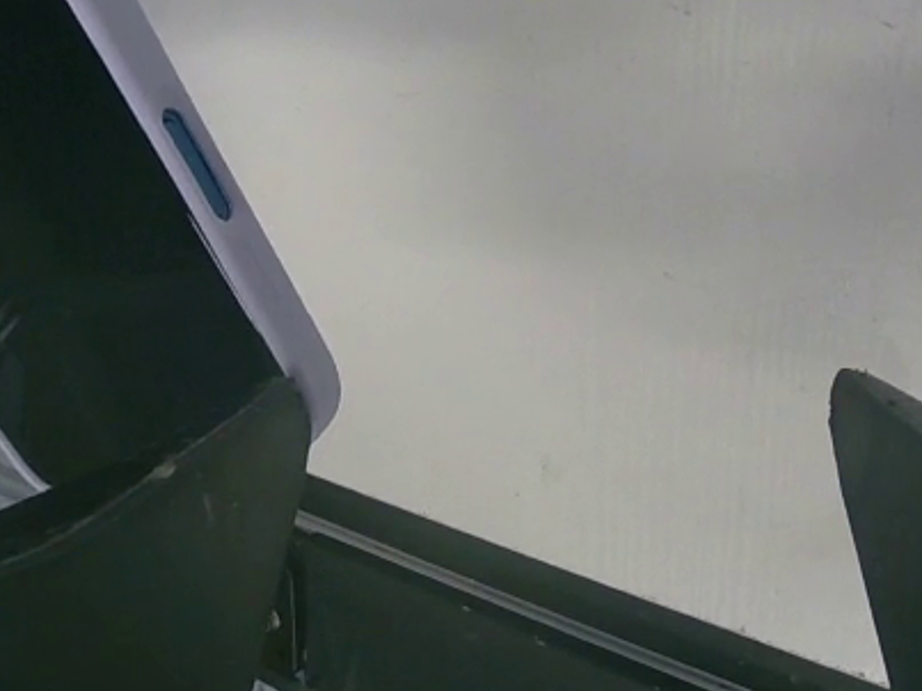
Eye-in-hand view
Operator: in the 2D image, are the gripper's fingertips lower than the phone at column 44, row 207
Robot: Yes.
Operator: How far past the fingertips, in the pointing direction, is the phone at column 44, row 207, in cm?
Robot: 2.5 cm.
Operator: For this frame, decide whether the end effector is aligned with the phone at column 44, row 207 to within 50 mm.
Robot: No
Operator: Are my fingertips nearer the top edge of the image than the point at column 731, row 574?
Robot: Yes.
